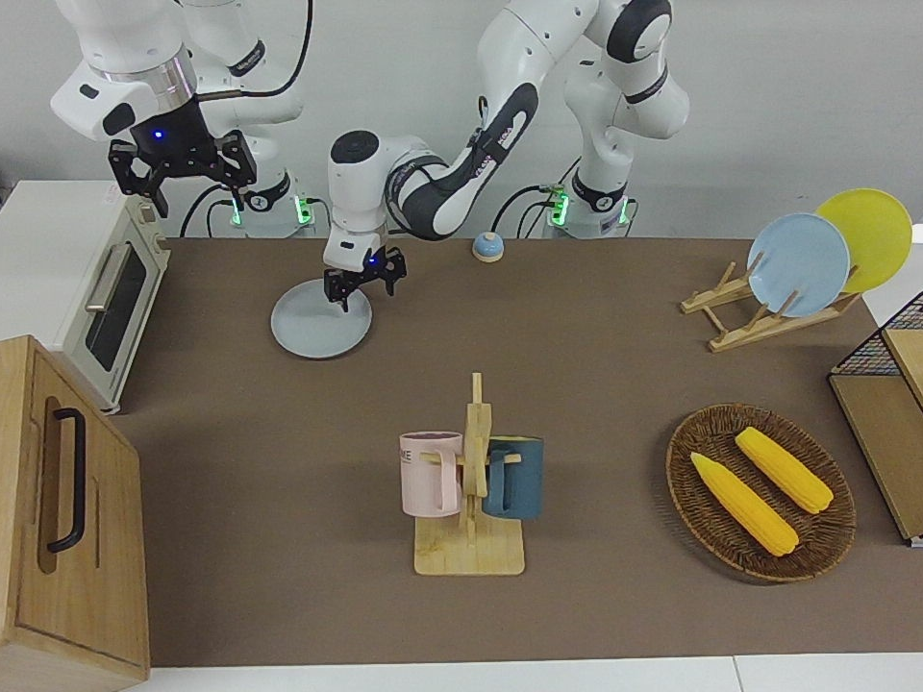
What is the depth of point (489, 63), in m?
0.820
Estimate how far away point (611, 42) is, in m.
0.864
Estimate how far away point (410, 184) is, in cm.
85.2
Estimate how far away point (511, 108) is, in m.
0.809
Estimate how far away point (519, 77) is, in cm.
80.8
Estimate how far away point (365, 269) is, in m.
0.993
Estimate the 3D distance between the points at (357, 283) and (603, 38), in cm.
54.5
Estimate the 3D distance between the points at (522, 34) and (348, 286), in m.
0.486
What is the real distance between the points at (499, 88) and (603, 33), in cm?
20.0
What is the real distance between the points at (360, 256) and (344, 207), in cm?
7.9
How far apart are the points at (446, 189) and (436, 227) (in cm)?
5.6
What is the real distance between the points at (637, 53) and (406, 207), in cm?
41.1
